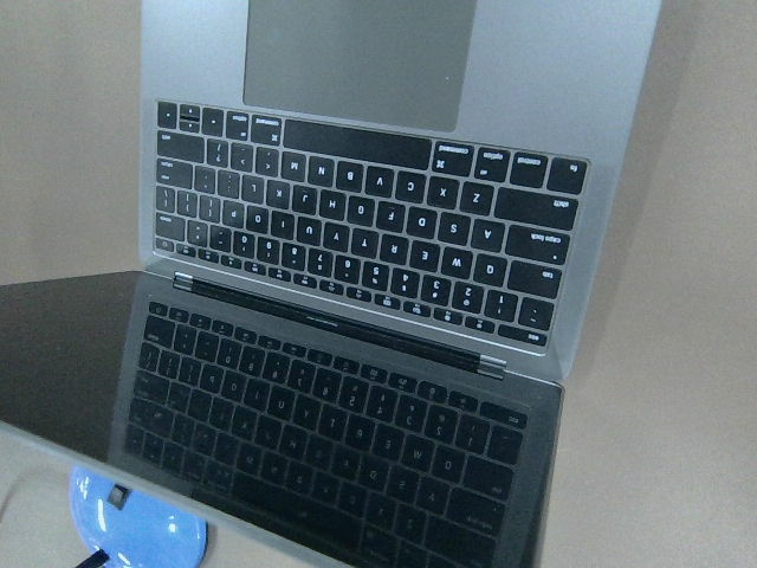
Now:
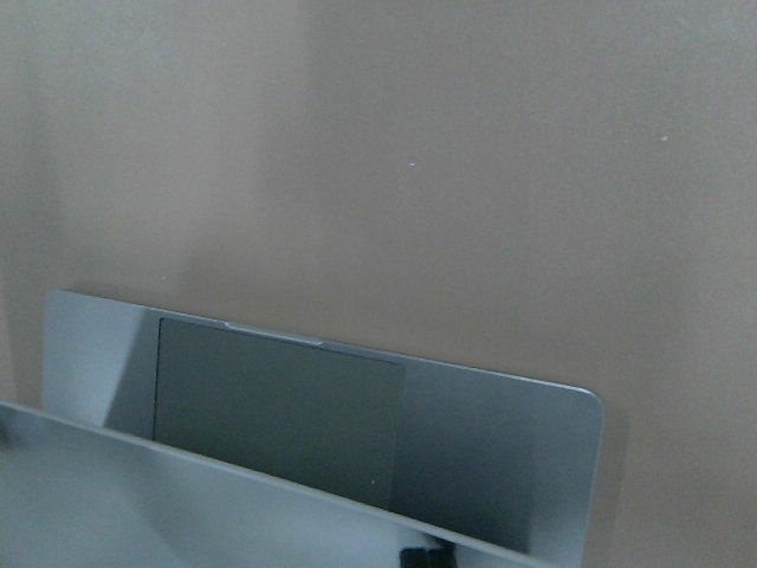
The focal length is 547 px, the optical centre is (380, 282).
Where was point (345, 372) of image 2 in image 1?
out of view
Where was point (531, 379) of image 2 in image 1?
out of view
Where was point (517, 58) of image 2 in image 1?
out of view
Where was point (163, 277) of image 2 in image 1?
out of view
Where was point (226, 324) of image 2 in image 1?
out of view
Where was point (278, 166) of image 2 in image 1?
out of view
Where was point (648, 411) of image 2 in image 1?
out of view
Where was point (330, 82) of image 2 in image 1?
out of view
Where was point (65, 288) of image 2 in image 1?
out of view
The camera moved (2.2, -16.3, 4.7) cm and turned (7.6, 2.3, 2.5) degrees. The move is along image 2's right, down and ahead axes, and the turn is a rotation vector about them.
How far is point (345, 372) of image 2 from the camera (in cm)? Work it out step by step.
Match in image 1: out of view, so can't triangulate
Estimated depth ≈ 25.7 cm
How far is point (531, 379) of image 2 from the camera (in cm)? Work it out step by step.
Match in image 1: out of view, so can't triangulate
Estimated depth ≈ 23.1 cm
